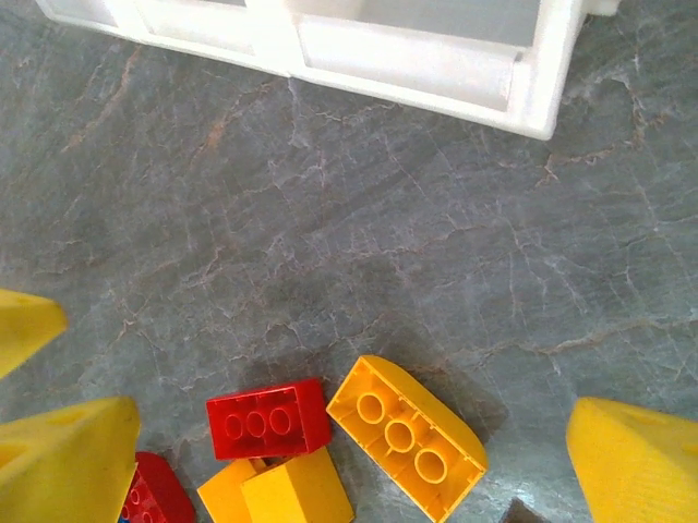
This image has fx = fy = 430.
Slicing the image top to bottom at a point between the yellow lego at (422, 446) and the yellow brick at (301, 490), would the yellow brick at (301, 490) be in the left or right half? Left.
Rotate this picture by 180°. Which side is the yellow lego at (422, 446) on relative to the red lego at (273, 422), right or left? Left.
